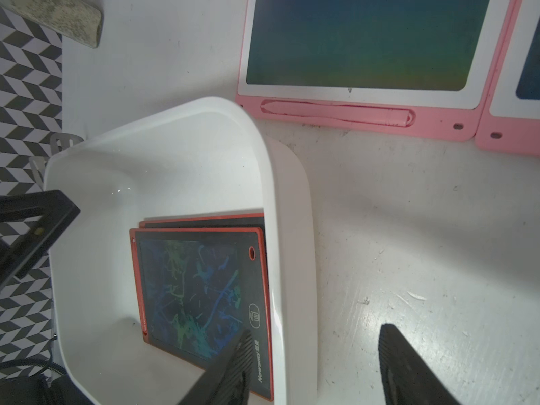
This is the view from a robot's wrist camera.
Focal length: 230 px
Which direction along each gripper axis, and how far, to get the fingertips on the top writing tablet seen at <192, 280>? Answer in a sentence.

In the gripper's frame, the offset from the fingertips to the top writing tablet seen at <192, 280> is 106 mm to the left, 75 mm down and 111 mm forward.

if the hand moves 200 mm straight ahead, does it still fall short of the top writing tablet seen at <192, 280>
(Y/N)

N

